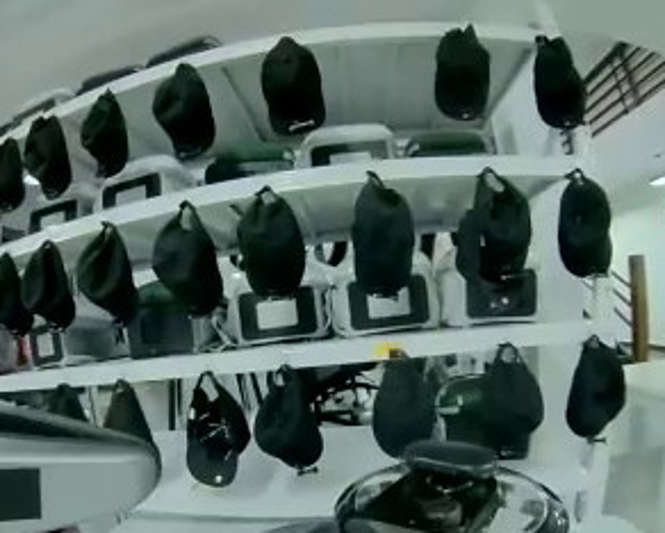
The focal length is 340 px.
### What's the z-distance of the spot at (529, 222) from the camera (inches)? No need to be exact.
The camera is 28 inches from the spot at (529, 222).

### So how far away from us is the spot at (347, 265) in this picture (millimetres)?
Approximately 1020 millimetres.

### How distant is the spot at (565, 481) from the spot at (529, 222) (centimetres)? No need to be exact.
My estimate is 70 centimetres.

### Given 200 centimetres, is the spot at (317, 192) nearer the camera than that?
Yes.

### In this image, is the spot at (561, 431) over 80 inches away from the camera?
No.

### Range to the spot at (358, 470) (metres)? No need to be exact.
The depth is 0.90 metres.

